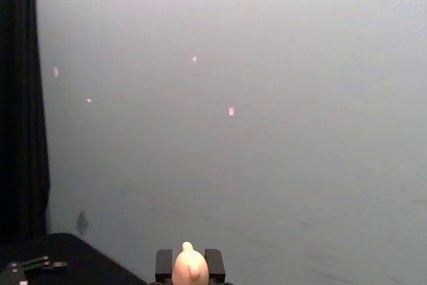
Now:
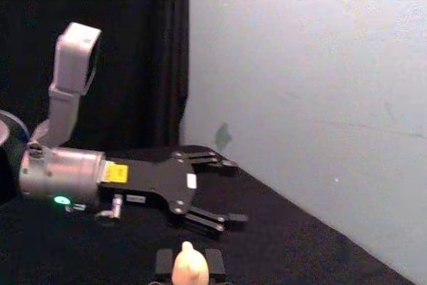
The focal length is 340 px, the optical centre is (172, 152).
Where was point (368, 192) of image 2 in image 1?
hidden
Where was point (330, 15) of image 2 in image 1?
[142, 128]
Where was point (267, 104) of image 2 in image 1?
[111, 194]
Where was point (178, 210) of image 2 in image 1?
out of view
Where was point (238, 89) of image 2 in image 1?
[89, 181]
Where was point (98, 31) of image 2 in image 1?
out of view
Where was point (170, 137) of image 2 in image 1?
[35, 226]
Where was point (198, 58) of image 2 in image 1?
[55, 153]
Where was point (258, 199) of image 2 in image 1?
[110, 280]
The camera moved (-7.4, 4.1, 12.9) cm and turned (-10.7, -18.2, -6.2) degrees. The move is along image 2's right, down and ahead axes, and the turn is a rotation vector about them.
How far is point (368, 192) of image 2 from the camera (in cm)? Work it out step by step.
Match in image 1: hidden, so can't triangulate
Estimated depth: about 47.5 cm
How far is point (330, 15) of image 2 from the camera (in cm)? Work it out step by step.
Match in image 1: (142, 128)
Lens distortion: small
With the camera's turn undone = (142, 128) rotated by (10.7, 18.2, 6.2) degrees = (259, 63)
Shift in x = 259 - 330 = -71 px
Pixels from centre = 259 - 172 = 87 px
Depth = (focal length * move right - pixels from centre * move ahead) / shift = (340 * (-7.4) - 87 * 12.9) / (-71) = (-2516 - 1122.3) / (-71) = -3638.3 / (-71) = 51.2 cm
